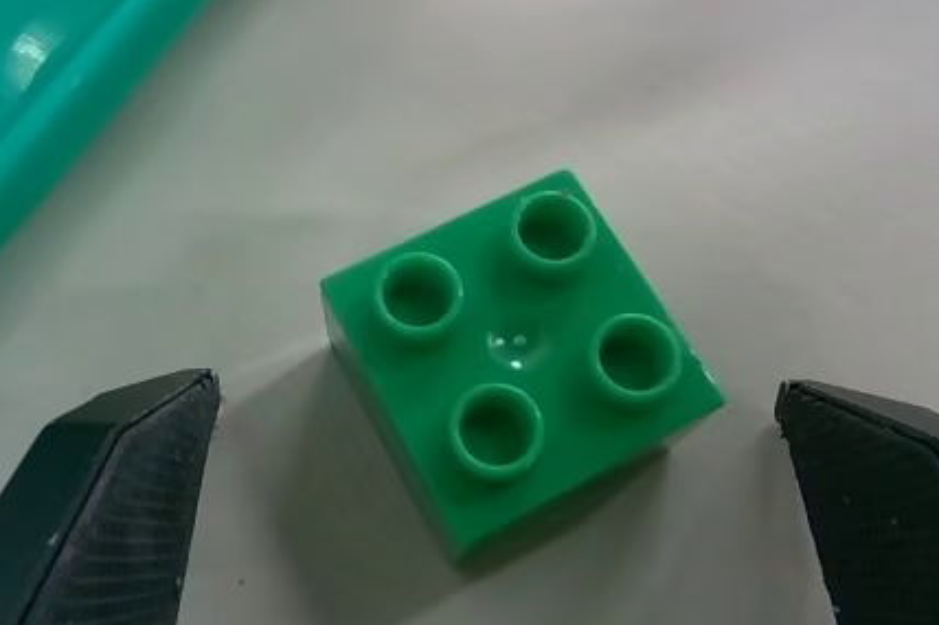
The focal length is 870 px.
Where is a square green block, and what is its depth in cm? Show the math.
Pixel: (514, 358)
Opposite edges: (442, 226), (590, 482)
Size in the image = √((590 - 442)² + (482 - 226)²) = 296 px
Actual size ≈ 3.2 cm
Distance = focal length × actual size / size in the image = 870 × 3.2 / 296 = 9.4 cm
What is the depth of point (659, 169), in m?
0.116
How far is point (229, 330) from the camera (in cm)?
10.9
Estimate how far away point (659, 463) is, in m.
0.104
